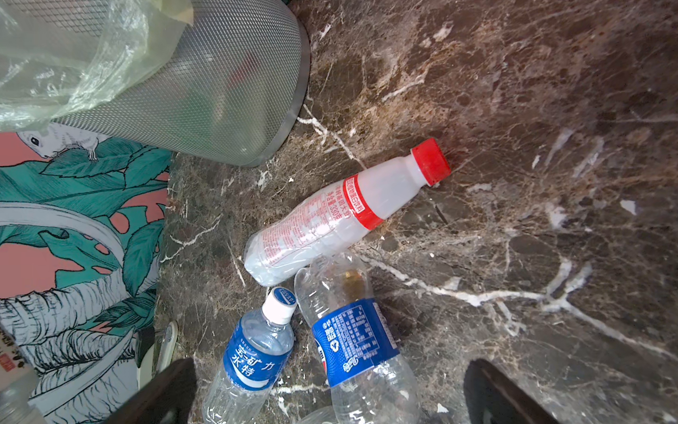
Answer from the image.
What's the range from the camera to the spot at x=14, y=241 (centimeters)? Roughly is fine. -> Roughly 48 centimeters.
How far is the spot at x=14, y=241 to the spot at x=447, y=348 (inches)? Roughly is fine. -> Around 29 inches.
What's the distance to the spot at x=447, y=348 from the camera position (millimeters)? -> Its depth is about 200 millimeters.
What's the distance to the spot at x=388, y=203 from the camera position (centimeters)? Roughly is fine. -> The camera is 21 centimeters from the spot at x=388, y=203.
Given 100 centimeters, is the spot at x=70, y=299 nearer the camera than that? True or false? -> true
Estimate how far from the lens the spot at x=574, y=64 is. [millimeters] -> Roughly 179 millimeters from the viewpoint.
